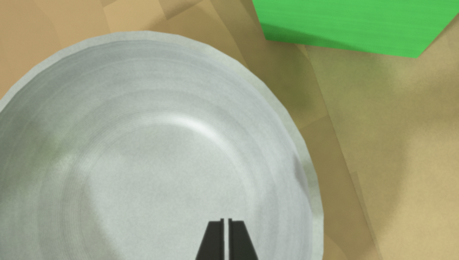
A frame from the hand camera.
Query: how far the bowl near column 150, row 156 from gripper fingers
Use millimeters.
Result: 64 mm
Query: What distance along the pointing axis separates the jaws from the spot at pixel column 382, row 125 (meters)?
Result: 0.049 m
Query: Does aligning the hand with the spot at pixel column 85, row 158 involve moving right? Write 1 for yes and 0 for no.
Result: 0
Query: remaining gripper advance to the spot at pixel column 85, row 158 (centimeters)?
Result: 5.9 cm
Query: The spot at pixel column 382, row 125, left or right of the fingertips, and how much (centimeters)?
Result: right by 5.8 cm
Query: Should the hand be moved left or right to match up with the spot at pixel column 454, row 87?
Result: right
